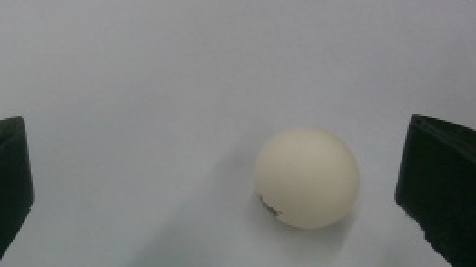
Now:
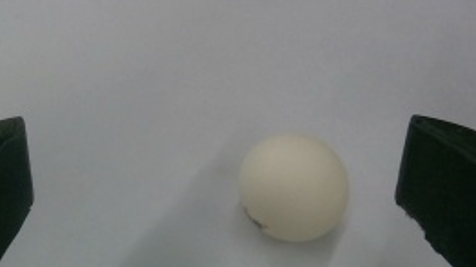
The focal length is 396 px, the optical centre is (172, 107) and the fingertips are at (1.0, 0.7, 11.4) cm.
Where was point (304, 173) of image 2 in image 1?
[318, 164]
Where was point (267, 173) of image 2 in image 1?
[283, 162]
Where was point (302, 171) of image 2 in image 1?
[316, 162]
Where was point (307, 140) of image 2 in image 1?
[321, 133]
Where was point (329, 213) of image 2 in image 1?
[341, 202]
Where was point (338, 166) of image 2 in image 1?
[350, 158]
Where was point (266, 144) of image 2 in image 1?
[281, 136]
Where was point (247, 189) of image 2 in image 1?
[263, 179]
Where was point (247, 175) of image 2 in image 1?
[264, 164]
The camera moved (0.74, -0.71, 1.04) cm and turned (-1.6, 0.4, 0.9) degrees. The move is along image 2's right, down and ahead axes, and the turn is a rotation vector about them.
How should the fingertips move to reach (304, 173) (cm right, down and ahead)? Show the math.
Match in image 1: (318, 164)
Lens distortion: small
With the camera's turn undone = (318, 164) rotated by (1.6, -0.4, -0.9) degrees = (315, 150)
Parallax in y = 150 - 173 = -23 px
Pixels from centre = 150 - 107 = 43 px
Depth = (focal length * move down - pixels from centre * move ahead) / parallax = (396 * (-0.71) - 43 * 1.04) / (-23) = (-281.16 - 44.72) / (-23) = -325.88 / (-23) = 14.2 cm
Right of the camera = (x - centre x) * depth / focal length = (304 - 172) * 14.2 / 396 = 4.7 cm
Down from the camera = (y - centre y) * depth / focal length = (173 - 107) * 14.2 / 396 = 2.4 cm
From the fingertips = (right, down, depth) - fingertips = (4.7, 2.4, 14.2) - (1.0, 0.7, 11.4) = (3.7, 1.7, 2.8) cm
Between the fingers? no
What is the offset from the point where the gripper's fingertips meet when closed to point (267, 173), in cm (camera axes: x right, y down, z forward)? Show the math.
Match in image 1: (283, 162)
Lens distortion: small
With the camera's turn undone = (283, 162) rotated by (1.6, -0.4, -0.9) degrees = (280, 149)
Parallax in y = 149 - 173 = -24 px
Pixels from centre = 149 - 107 = 42 px
Depth = (focal length * move down - pixels from centre * move ahead) / parallax = (396 * (-0.71) - 42 * 1.04) / (-24) = (-281.16 - 43.68) / (-24) = -324.84 / (-24) = 13.5 cm
Right of the camera = (x - centre x) * depth / focal length = (267 - 172) * 13.5 / 396 = 3.2 cm
Down from the camera = (y - centre y) * depth / focal length = (173 - 107) * 13.5 / 396 = 2.2 cm
From the fingertips = (right, down, depth) - fingertips = (3.2, 2.2, 13.5) - (1.0, 0.7, 11.4) = (2.2, 1.5, 2.1) cm
Between the fingers? no
